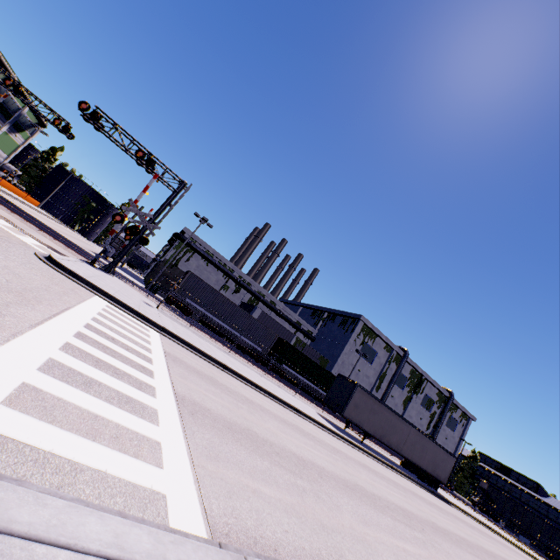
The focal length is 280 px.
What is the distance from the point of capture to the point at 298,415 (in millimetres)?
16047

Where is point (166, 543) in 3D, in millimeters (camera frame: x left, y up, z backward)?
(851, -1982, -2104)

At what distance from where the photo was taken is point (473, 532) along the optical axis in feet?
57.3

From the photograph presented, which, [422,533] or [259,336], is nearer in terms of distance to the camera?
[422,533]

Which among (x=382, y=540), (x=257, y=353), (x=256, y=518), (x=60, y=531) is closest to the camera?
(x=60, y=531)

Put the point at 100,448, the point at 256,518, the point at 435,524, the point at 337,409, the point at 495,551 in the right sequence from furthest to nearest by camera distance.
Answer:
the point at 337,409 → the point at 495,551 → the point at 435,524 → the point at 256,518 → the point at 100,448

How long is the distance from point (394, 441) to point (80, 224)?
88.5 metres

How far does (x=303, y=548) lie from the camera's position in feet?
12.4

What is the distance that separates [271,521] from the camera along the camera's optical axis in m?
3.90

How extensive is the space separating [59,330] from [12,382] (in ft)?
8.58

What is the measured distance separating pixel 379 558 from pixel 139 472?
478 cm

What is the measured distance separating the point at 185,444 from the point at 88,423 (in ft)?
5.19

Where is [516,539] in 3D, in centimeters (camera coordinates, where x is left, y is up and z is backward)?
(-3091, -3388, -3656)

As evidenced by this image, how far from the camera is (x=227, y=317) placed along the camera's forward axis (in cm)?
2981

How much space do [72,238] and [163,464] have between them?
146 ft

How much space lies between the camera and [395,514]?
29.1 feet

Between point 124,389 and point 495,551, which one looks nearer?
point 124,389

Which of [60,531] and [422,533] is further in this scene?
[422,533]

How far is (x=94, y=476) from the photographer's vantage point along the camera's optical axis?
2682 mm

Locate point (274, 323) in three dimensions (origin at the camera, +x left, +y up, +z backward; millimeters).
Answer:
(870, -6623, -42812)

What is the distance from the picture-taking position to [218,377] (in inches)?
448

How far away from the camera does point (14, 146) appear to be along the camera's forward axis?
5422cm

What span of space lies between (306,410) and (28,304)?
1693 centimetres
